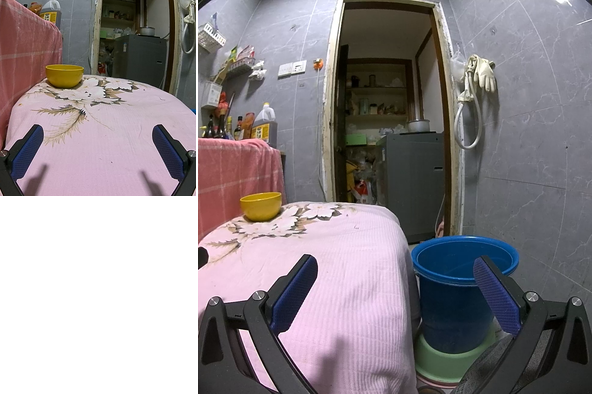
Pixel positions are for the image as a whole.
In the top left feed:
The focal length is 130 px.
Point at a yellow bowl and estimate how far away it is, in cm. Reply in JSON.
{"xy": [64, 75], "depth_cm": 40.1}
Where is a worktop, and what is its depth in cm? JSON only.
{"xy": [106, 157], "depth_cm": 14.5}
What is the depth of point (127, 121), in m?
0.229
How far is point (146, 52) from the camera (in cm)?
126.5
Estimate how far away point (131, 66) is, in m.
1.284
